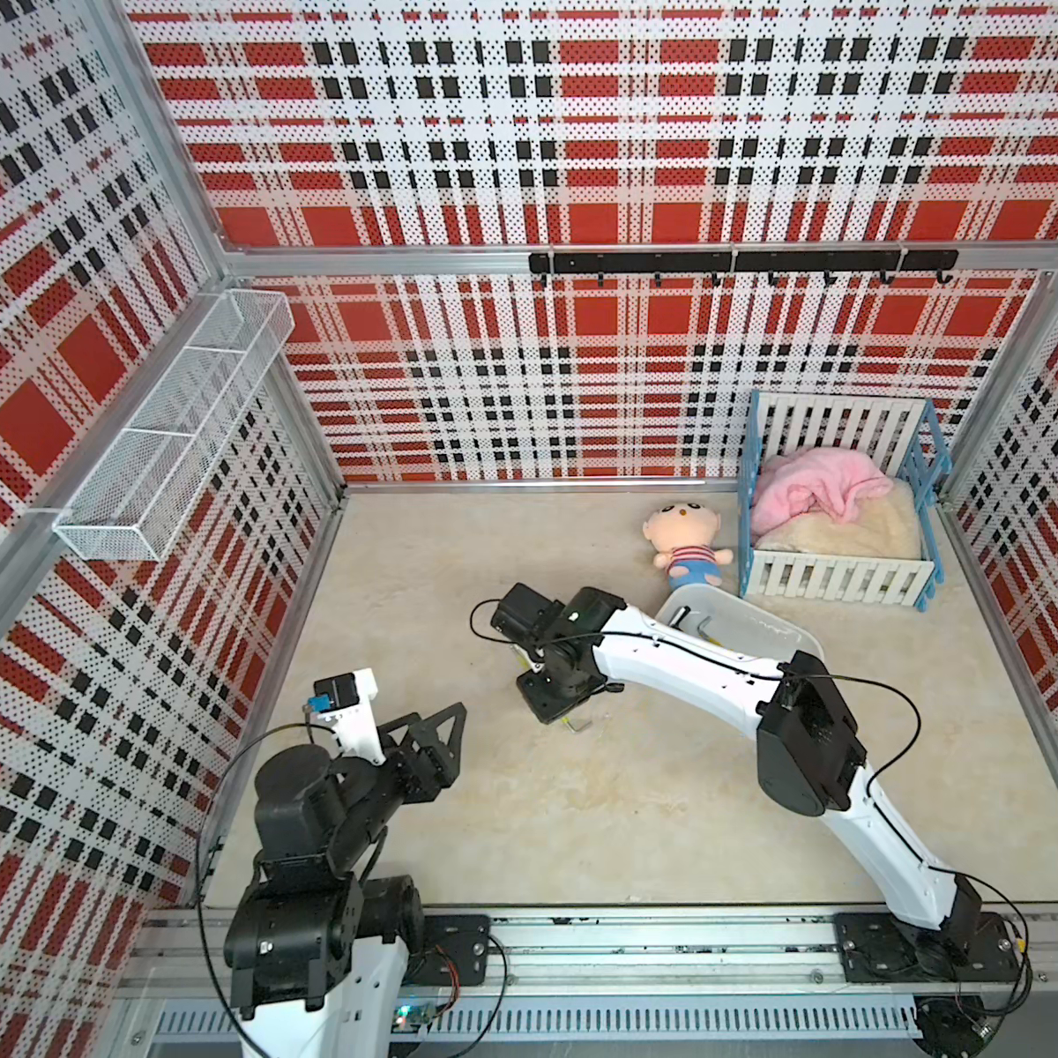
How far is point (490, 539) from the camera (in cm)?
115.2
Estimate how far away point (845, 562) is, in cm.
100.4
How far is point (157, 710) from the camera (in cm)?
79.9
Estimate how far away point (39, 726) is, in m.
0.636
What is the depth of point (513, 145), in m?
0.817
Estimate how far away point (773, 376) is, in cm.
111.4
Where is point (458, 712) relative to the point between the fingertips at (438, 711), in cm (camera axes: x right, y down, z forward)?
2.8, -0.6, -2.8
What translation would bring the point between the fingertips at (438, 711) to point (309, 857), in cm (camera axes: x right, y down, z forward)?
-4.4, 6.0, -20.7
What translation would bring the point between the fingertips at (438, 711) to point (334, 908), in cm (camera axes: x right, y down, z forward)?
-2.1, 9.5, -21.5
